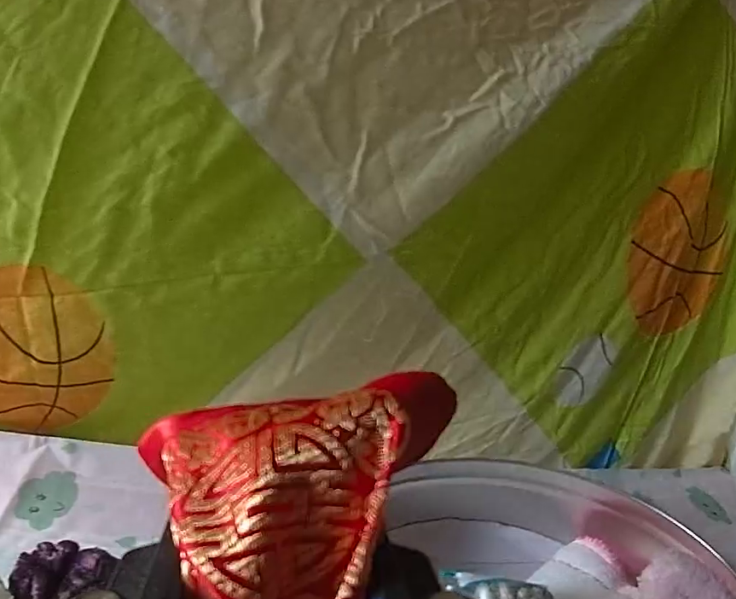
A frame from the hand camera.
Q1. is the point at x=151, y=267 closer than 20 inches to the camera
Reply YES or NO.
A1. YES

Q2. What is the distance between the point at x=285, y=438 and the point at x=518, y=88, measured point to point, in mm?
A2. A string stretched from the point at x=285, y=438 to the point at x=518, y=88 would measure 330 millimeters.

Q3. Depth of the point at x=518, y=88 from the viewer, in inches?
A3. In camera coordinates, the point at x=518, y=88 has a depth of 13.5 inches.

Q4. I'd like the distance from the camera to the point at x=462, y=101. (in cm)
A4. The z-distance from the camera to the point at x=462, y=101 is 33.9 centimeters.

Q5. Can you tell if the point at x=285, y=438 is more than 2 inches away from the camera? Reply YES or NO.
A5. YES

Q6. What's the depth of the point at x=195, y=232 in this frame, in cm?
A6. The range from the camera to the point at x=195, y=232 is 31.8 centimeters.

